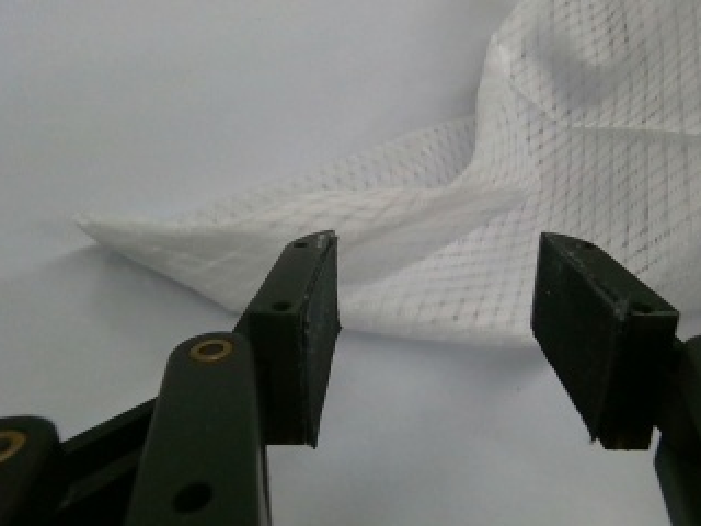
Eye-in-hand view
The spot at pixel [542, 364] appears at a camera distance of 184mm.
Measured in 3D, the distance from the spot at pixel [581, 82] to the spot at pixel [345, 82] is 110mm.
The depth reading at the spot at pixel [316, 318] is 86mm.
